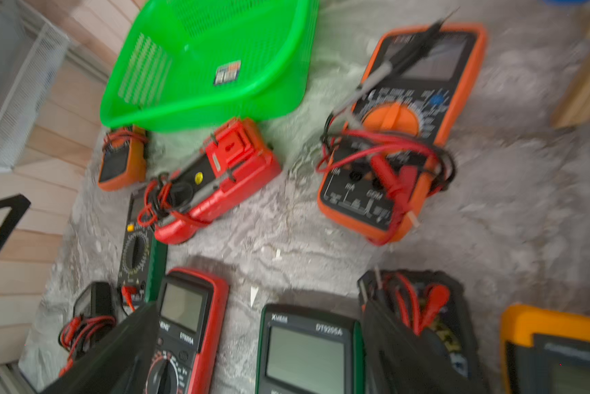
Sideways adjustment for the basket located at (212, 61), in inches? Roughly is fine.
4 in to the left.
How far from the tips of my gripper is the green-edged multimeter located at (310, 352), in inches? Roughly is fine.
5 in.
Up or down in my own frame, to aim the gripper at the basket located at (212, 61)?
Up.
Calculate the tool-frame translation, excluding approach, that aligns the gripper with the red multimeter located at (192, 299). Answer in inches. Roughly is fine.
3 in to the left, 5 in down.
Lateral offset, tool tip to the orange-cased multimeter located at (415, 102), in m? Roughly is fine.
0.12 m to the right.
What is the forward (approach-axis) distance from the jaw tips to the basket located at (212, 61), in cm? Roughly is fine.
43 cm.
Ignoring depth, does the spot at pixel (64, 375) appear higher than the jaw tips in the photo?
No.
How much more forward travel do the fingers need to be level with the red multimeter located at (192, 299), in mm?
114 mm.
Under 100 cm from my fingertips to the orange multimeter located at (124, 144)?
Yes.
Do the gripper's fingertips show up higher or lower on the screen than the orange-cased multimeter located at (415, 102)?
Lower.
